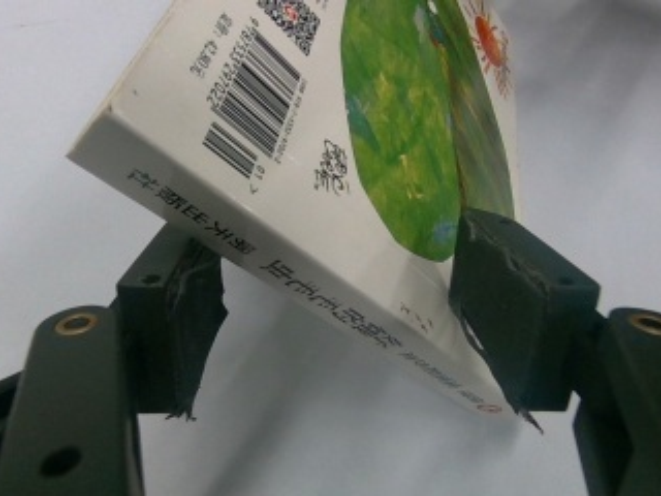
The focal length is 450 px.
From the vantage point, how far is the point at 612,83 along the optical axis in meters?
0.230

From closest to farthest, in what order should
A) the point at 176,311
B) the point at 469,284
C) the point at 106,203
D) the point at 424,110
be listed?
the point at 176,311
the point at 469,284
the point at 424,110
the point at 106,203

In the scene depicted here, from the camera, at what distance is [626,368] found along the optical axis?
0.205ft

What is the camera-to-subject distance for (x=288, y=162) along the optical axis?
8.4 centimetres

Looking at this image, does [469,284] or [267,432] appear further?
[267,432]

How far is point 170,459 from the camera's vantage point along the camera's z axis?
118mm

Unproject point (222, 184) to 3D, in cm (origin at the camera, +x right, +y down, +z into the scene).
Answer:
(-1.8, -1.0, 7.2)

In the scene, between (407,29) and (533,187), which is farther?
(533,187)

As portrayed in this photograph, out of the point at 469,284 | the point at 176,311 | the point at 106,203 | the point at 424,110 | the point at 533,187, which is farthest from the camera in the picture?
the point at 533,187

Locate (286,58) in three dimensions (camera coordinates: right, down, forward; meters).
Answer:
(-0.009, -0.038, 0.091)

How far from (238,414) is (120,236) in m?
0.071

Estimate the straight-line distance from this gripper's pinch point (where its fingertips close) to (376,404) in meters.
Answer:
0.045

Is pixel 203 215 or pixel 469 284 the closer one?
pixel 203 215

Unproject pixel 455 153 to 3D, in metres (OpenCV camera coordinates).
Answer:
(0.036, -0.027, 0.130)

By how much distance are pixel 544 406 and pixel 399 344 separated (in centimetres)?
3.0

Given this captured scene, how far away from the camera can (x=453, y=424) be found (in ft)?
0.442

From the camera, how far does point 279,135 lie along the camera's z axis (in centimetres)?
8.4

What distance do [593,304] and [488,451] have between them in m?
0.076

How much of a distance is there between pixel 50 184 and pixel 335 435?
0.128 metres

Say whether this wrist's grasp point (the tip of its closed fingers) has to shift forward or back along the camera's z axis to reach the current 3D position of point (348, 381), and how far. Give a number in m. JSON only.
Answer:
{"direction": "forward", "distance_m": 0.022}

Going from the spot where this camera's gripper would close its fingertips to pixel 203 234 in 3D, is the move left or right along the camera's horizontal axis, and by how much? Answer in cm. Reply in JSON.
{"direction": "left", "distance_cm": 2.7}

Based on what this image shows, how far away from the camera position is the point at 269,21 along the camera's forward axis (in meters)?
0.090

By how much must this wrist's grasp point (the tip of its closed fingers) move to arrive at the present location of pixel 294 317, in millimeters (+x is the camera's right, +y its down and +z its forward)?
(-16, 15, 30)

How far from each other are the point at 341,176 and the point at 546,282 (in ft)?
0.141

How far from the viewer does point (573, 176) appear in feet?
0.634

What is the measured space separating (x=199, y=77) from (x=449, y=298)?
72mm

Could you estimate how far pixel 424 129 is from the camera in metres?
0.118
